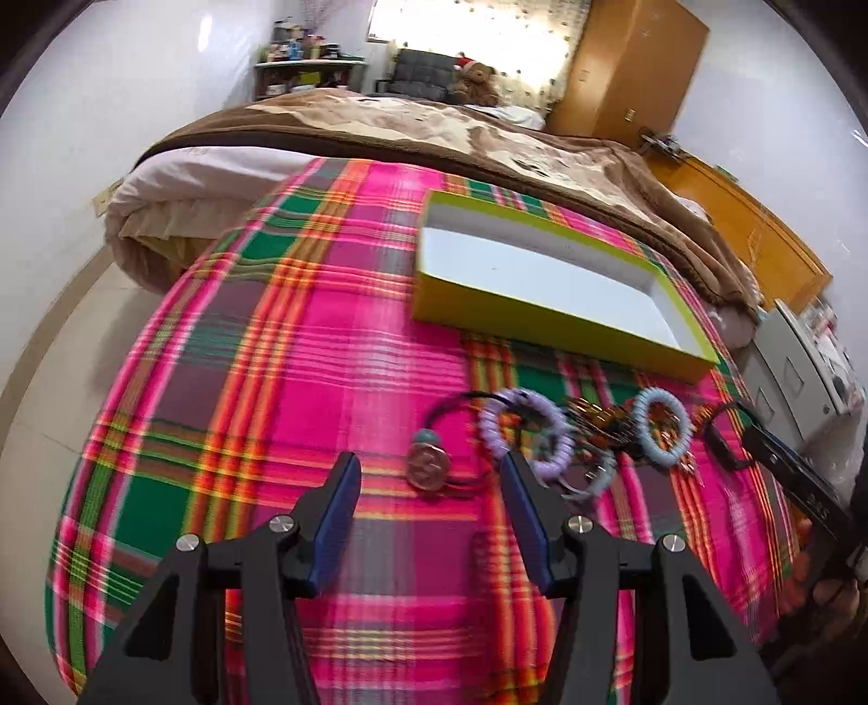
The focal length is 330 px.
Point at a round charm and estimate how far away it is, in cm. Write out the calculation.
Position in the image: (426, 461)
Edges: (406, 463), (448, 471)
Apparent span = √((448 − 406)² + (471 − 463)²) = 43 px
True span ≈ 1.8 cm
Depth = focal length × true span ÷ apparent span = 330 × 1.8 ÷ 43 = 13.8 cm
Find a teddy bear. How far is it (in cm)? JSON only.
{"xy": [474, 89], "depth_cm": 172.7}
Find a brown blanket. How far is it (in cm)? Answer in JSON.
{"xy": [601, 179], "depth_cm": 109.6}
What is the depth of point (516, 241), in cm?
30.3
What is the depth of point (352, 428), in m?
0.15
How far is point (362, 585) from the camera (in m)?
0.11
